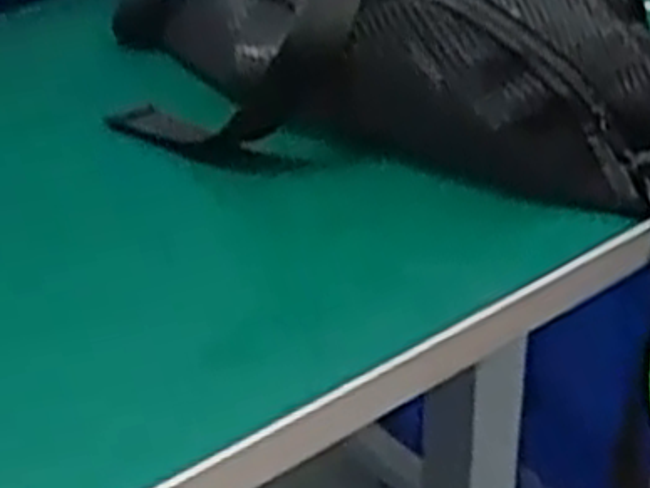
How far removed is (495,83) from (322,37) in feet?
0.242

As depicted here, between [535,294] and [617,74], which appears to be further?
[617,74]

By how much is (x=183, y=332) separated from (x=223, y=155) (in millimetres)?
156

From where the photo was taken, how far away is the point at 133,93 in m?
0.589

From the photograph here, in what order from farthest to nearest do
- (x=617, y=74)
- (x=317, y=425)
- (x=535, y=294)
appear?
(x=617, y=74) → (x=535, y=294) → (x=317, y=425)

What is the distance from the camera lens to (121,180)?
0.583 meters

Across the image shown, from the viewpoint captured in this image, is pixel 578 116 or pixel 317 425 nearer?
pixel 317 425

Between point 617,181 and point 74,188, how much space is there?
0.822 feet

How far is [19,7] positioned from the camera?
700 millimetres

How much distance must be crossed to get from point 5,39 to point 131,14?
0.085 meters

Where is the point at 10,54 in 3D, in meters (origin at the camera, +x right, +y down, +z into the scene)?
(-0.162, -0.098, 0.675)

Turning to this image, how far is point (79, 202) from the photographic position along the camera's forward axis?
23.53 inches

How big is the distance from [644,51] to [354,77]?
0.397 ft

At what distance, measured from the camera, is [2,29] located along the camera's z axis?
0.687 meters

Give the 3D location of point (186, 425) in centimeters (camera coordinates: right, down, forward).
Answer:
(-7.6, 10.0, 71.3)

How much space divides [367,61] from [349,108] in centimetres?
2.1

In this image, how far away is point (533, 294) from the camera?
45.3 centimetres

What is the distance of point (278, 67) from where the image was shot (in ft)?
1.657

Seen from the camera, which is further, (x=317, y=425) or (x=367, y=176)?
(x=367, y=176)

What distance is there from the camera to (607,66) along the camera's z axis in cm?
50.3

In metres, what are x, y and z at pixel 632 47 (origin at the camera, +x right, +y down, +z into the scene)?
(0.127, -0.081, 0.515)

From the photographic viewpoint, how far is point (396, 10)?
0.513 metres

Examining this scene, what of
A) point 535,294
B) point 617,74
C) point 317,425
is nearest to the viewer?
point 317,425
